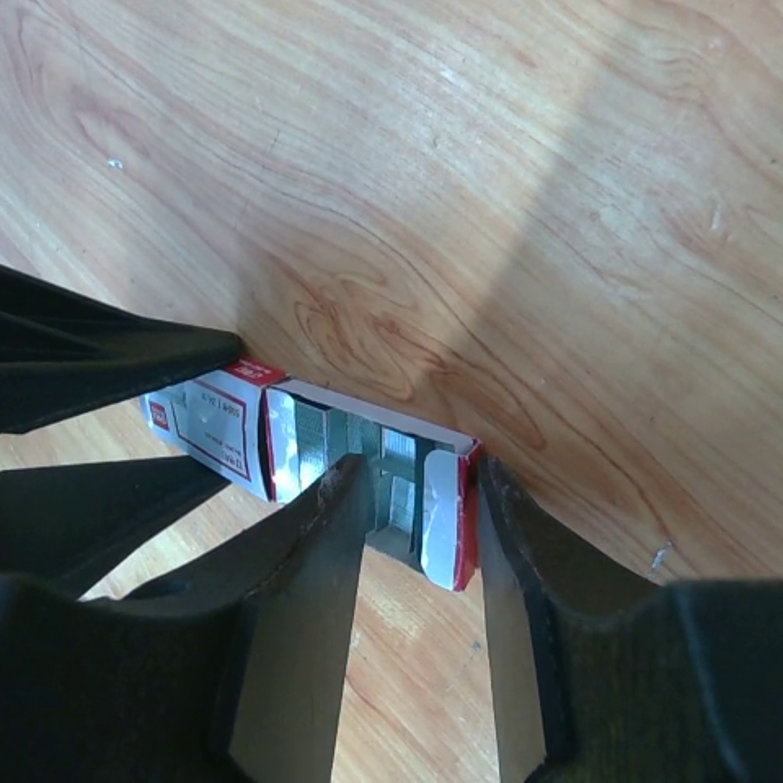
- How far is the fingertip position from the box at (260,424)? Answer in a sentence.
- The gap from the gripper tips to the box at (260,424) is around 0.060 m.
